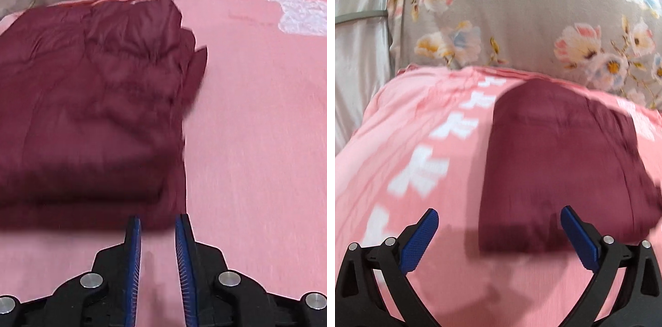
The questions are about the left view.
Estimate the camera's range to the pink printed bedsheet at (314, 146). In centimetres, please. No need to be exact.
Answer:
Roughly 21cm from the viewpoint.
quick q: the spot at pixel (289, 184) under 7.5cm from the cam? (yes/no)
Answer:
No.
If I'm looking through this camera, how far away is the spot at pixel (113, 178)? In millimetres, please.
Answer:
I'd say 155mm.
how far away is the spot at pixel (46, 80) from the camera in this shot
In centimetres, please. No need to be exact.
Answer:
Maybe 21cm.
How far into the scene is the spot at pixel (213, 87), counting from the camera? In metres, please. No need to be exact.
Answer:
Looks like 0.29m.
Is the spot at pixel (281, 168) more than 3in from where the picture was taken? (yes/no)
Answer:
Yes.
